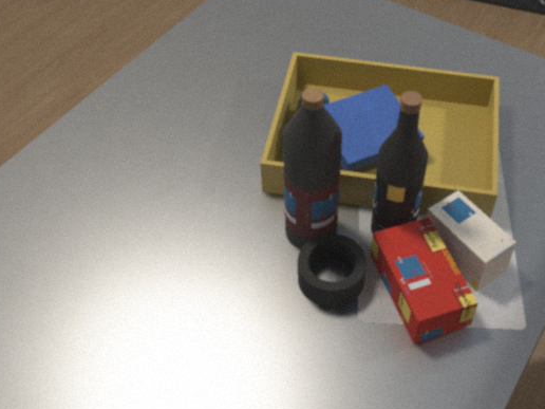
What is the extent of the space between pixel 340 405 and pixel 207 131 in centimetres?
59.8

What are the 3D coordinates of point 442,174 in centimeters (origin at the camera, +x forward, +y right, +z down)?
(135.7, 30.7, -5.3)

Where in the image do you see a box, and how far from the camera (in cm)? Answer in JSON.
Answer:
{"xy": [471, 239], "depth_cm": 116.9}

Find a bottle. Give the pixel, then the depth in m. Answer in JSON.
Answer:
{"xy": [400, 169], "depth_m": 1.118}

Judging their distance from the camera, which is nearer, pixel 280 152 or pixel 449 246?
pixel 449 246

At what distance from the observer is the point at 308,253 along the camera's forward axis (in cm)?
120.2

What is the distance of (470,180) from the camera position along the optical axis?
134.6 cm

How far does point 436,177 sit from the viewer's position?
4.442 ft

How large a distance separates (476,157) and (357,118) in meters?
0.238

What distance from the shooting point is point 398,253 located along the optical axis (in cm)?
117.6

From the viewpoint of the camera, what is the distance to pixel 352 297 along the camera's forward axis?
3.899 ft

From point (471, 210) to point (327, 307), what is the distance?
0.278 m

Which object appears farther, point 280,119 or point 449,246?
point 280,119

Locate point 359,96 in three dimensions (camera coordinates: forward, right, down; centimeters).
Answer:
(137.6, 16.0, -19.7)

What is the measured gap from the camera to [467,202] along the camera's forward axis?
1.216 m

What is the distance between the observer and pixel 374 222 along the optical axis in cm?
125.2

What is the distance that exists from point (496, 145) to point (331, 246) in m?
0.352

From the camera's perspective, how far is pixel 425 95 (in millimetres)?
1477
